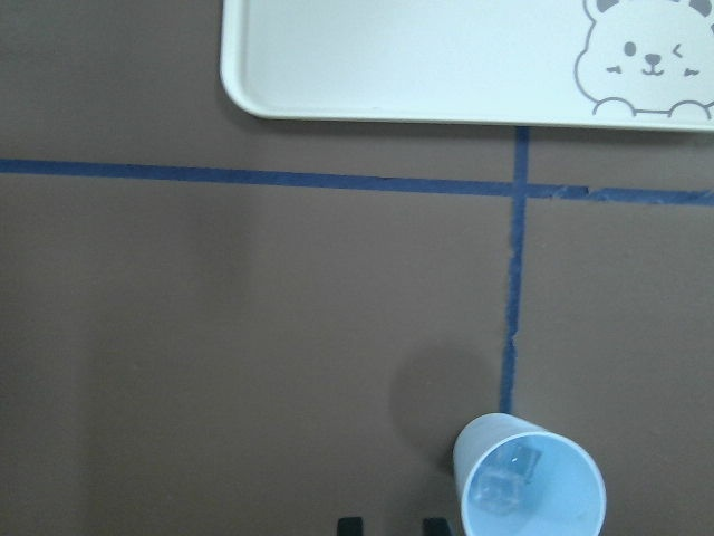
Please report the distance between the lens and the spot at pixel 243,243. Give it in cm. 29.4
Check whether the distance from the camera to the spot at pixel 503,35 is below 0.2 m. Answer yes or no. no
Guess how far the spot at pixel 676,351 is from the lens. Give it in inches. 11.7
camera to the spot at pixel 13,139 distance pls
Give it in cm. 29.2
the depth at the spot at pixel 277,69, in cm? 29.5
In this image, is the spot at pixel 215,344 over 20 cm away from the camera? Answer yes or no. yes
